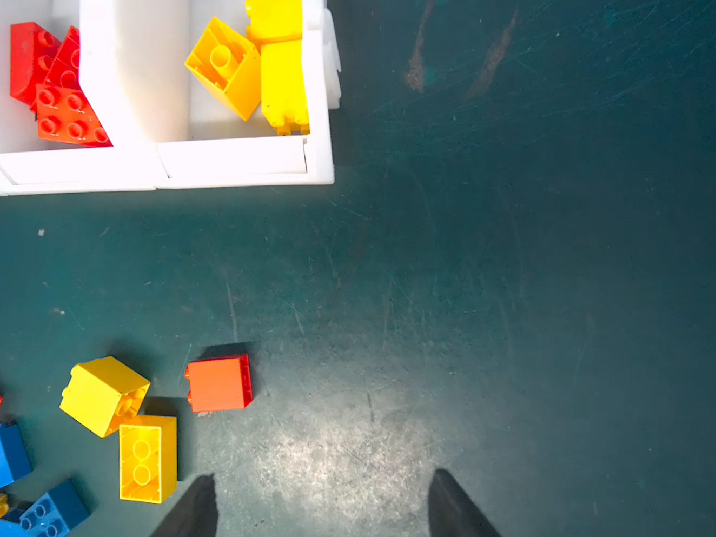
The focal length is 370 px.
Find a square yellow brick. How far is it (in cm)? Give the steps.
Location: (104, 393)
Edge pixels: (71, 373), (134, 416)
Size in pixels = sqrt((134 - 71)**2 + (416 - 373)**2) = 76 px
True size ~ 5.1 cm
Depth = focal length * true size / size in pixels = 370 * 5.1 / 76 = 24.8 cm
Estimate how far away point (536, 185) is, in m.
0.225
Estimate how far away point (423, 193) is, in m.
0.237
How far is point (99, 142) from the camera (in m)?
0.245
